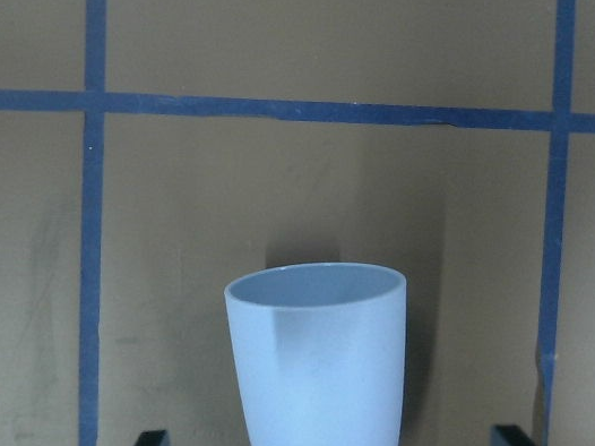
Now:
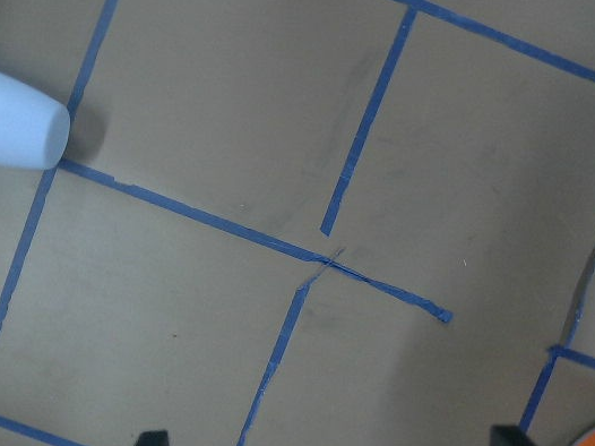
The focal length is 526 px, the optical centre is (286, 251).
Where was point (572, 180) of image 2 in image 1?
[461, 295]
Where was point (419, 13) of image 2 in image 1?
[106, 115]
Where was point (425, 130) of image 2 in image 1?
[190, 302]
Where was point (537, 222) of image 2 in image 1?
[427, 381]
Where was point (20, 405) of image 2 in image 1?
out of view
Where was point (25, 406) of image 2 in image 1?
out of view
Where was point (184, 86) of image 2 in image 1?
out of view
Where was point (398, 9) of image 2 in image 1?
[70, 122]
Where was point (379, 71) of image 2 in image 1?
[78, 235]
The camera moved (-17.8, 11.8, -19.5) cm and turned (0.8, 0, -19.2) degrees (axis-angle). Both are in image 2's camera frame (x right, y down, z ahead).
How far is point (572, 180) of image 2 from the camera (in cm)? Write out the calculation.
Same point in image 1: (461, 295)
Lens distortion: small
Without the rotation = (461, 295) rotated by (-0.8, 0, 19.2) degrees = (436, 358)
Disparity in y = 358 - 180 = 178 px
Pixels from centre = 358 - 251 = 107 px
Depth = (focal length * move down - pixels from centre * move ahead) / disparity = (526 * 11.8 - 107 * (-19.5)) / 178 = (6206.8 - (-2086.5)) / 178 = 8293.3 / 178 = 46.6 cm
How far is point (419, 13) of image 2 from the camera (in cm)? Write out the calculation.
Same point in image 1: (106, 115)
Lens distortion: small
Without the rotation = (106, 115) rotated by (-0.8, 0, 19.2) degrees = (160, 71)
Disparity in x = 160 - 419 = -259 px
Pixels from centre = 160 - 286 = -126 px
Depth = (focal length * move right - pixels from centre * move ahead) / disparity = (526 * (-17.8) - (-126) * (-19.5)) / (-259) = (-9362.8 - 2457) / (-259) = -11819.8 / (-259) = 45.6 cm
